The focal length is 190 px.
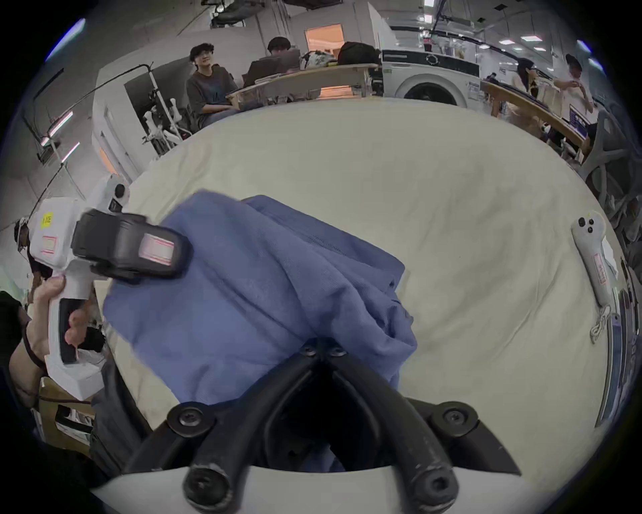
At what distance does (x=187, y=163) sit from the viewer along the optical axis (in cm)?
40.5

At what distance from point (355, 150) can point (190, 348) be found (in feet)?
0.977

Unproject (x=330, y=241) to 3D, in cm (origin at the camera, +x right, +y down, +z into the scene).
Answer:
(0.7, -1.2, 13.9)

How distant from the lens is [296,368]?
0.253 feet

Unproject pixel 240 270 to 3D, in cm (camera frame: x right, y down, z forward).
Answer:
(-5.3, 0.9, 11.9)

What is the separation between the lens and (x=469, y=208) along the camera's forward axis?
150mm

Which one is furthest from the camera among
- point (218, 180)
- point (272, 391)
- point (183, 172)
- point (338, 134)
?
point (183, 172)

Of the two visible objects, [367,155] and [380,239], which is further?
[367,155]

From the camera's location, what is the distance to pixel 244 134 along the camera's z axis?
44.4 centimetres

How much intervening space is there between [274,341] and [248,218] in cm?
8.6

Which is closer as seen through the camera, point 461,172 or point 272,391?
point 272,391

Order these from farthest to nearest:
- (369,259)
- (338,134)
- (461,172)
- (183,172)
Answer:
(183,172), (338,134), (461,172), (369,259)

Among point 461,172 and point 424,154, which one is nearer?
point 461,172

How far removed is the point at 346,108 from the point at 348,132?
284mm

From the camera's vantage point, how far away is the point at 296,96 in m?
1.243

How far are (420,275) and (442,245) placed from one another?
0.035m

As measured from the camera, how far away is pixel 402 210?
160mm

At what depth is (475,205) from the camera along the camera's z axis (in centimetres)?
15.1

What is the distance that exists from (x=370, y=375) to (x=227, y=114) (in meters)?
1.676

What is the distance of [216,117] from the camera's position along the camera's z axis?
1.082m

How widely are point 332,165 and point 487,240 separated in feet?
0.644

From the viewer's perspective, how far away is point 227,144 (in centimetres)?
41.1

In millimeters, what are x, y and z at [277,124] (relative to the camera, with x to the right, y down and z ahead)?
(-120, -369, 438)
